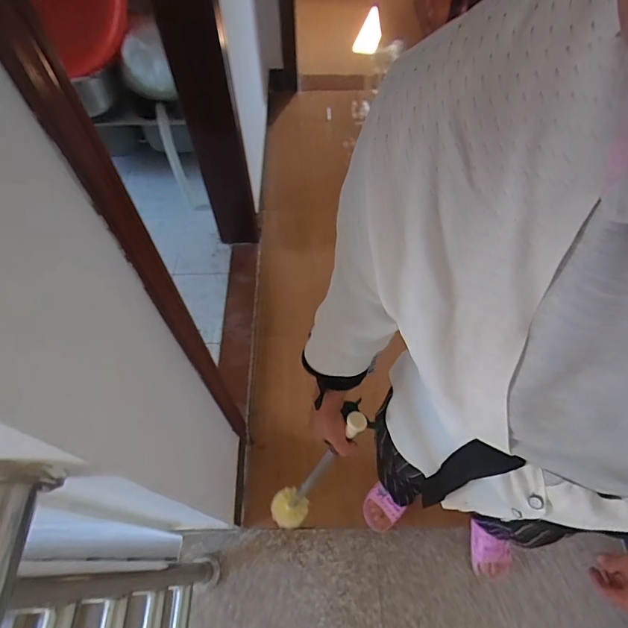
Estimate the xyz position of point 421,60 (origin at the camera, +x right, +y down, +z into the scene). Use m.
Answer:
(0.052, -0.122, 0.200)

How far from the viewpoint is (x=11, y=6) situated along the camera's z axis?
1.024 feet

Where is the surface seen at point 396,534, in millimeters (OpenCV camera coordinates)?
(212, 568, 1076)

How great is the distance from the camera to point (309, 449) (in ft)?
4.012

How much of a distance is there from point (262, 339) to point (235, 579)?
69.6cm

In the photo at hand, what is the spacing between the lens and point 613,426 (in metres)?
0.242

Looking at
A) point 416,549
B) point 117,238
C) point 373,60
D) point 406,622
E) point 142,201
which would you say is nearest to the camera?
point 117,238

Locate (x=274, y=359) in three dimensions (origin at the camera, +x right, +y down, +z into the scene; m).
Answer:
(-0.129, 0.151, 1.378)

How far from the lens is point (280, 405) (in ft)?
4.214

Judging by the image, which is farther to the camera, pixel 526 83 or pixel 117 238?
pixel 117 238

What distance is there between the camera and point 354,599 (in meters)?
1.029

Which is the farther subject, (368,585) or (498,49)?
(368,585)

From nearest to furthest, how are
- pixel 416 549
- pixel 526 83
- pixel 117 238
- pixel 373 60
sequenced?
pixel 526 83 < pixel 117 238 < pixel 416 549 < pixel 373 60

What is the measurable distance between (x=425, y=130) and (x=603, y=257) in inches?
3.85

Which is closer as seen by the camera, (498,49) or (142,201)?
(498,49)

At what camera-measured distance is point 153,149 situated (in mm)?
1543

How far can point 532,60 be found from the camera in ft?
0.570

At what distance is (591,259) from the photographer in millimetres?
184

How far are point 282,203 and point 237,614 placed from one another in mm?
1340

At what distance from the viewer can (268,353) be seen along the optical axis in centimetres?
139.8

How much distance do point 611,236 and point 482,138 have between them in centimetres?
6.9

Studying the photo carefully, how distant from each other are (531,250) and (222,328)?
1.251m

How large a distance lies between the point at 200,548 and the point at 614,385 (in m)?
1.125
